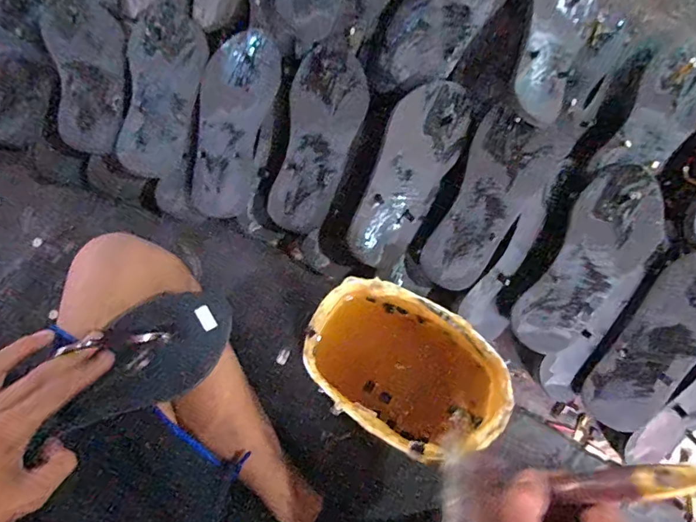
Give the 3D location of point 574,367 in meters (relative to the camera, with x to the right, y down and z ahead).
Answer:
(0.256, 0.122, 0.508)

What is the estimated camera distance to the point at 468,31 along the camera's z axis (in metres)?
0.575

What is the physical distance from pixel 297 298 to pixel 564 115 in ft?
1.265

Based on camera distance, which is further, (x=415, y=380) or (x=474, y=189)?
(x=474, y=189)

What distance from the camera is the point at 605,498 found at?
29.6 cm

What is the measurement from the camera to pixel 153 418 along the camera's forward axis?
42.3cm

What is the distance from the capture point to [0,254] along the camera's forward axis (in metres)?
0.623

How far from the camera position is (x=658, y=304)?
0.504 meters

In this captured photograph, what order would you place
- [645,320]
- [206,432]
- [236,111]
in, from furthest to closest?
[236,111] → [645,320] → [206,432]

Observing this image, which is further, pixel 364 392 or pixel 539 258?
pixel 539 258

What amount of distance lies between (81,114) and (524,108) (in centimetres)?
52.4

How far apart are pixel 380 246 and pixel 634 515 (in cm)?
40.4

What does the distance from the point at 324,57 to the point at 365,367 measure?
388mm

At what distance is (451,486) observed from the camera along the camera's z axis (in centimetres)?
37.5

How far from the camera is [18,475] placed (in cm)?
34.1

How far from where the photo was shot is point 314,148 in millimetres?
559

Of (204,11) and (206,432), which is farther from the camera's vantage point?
(204,11)

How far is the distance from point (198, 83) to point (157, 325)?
331 millimetres

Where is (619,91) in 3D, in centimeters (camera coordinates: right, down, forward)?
(33.7, -20.8, 57.5)

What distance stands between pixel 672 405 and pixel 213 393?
0.478 m

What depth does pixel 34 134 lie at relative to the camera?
0.607 meters

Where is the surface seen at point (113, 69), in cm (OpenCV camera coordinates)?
(-29.5, -23.8, 59.6)

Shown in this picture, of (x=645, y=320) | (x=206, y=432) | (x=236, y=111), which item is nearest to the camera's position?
(x=206, y=432)
